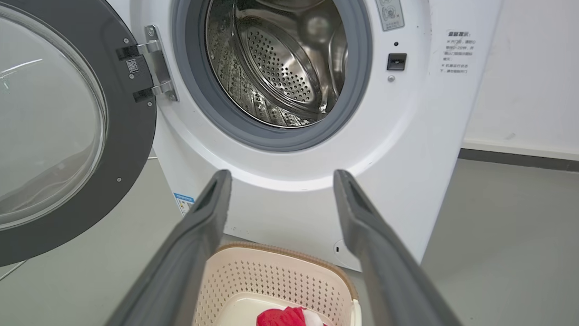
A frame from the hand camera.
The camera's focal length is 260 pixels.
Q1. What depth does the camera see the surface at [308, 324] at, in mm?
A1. 459 millimeters

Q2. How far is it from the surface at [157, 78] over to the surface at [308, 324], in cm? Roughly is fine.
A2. 53 centimeters

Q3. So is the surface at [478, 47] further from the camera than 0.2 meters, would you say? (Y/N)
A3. Y

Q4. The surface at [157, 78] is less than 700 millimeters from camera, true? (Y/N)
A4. Y

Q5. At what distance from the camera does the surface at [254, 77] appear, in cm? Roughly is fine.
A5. 80 centimeters

